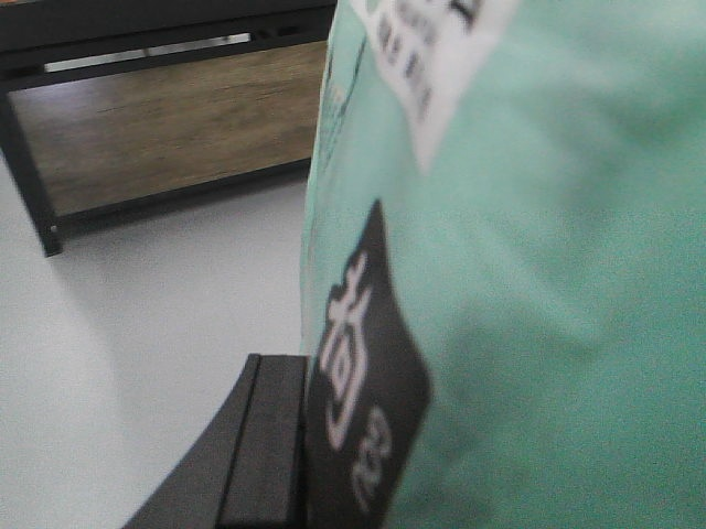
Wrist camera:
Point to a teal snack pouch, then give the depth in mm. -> column 530, row 274, 62 mm
